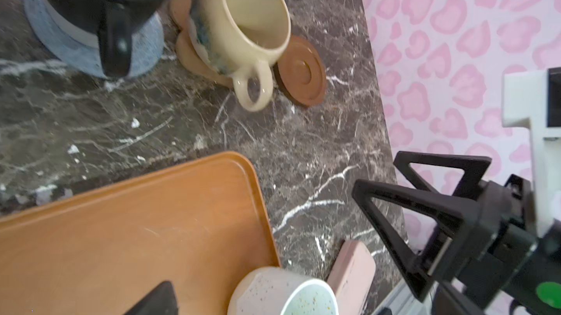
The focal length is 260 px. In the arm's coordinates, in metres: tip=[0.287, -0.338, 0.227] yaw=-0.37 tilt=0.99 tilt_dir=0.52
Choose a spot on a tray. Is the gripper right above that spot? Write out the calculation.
Tray: at (43, 274)
Going straight down, the gripper lands at: (137, 249)
Gap right in the picture: about -0.061 m
Gap up in the picture: about -0.013 m
Picture right, in the arm's axes = (cos(yaw), sin(yaw)) = (cos(-0.37), sin(-0.37)) = (0.932, -0.362)
Picture up, in the arm's axes = (-sin(yaw), cos(yaw)) = (0.362, 0.932)
Move = gap right * picture right + gap up * picture up = -0.061 * (0.932, -0.362) + (-0.013) * (0.362, 0.932) = (-0.062, 0.010) m
Goal = tip + move = (0.287, -0.338) + (-0.062, 0.010) = (0.225, -0.328) m
Distance to move = sqrt((-0.062)^2 + 0.010^2) = 0.063 m
Lined up (within 0.02 m)? 0.063 >= 0.02, so no
